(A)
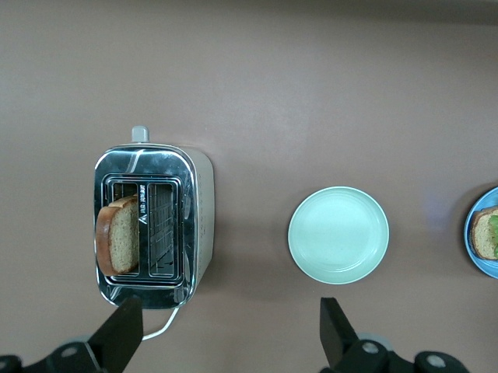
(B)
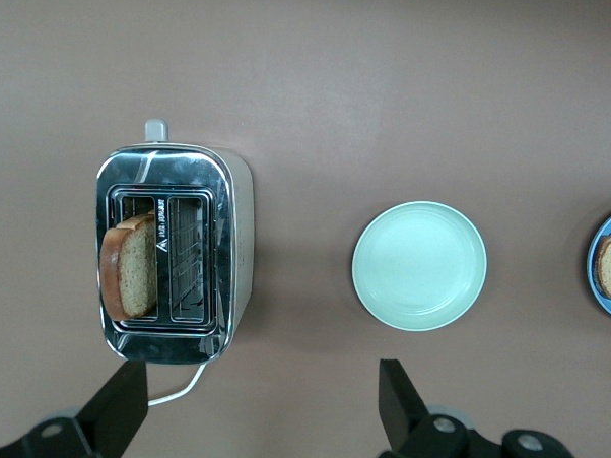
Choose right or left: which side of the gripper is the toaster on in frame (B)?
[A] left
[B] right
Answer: A
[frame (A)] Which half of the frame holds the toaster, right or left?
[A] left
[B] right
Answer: A
